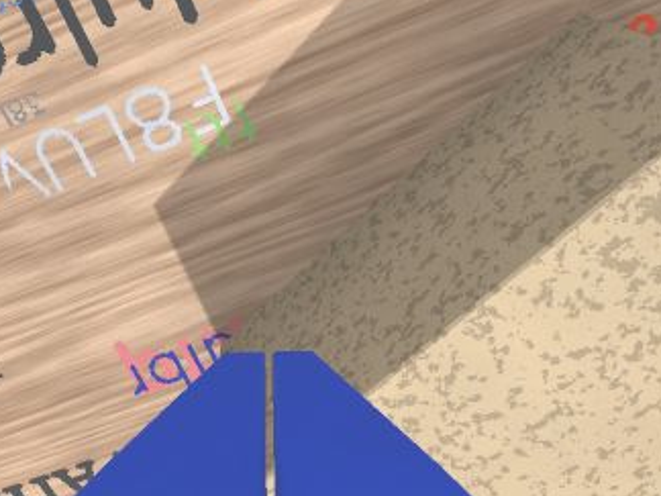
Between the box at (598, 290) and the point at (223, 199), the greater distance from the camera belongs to the point at (223, 199).
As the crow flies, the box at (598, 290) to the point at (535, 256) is 0.02 m.
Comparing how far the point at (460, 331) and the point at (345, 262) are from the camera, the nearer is the point at (460, 331).
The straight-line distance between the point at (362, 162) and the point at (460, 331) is 0.09 m.
